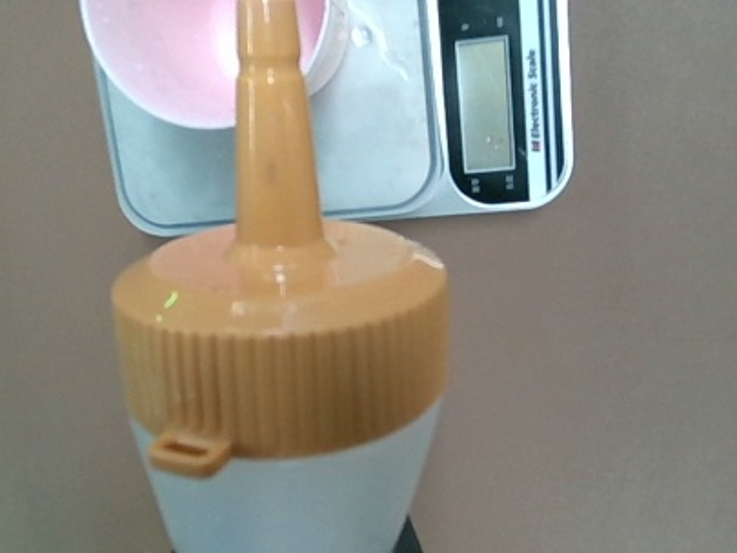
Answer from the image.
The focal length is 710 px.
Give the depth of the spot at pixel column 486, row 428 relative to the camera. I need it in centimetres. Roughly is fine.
35cm
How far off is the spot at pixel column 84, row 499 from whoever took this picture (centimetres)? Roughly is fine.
40cm
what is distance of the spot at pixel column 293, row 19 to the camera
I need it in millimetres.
99mm
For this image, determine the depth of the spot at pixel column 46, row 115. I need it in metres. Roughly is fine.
0.35m
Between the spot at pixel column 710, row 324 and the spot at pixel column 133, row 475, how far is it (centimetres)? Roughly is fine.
31cm
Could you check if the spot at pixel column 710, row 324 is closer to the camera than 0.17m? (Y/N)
N
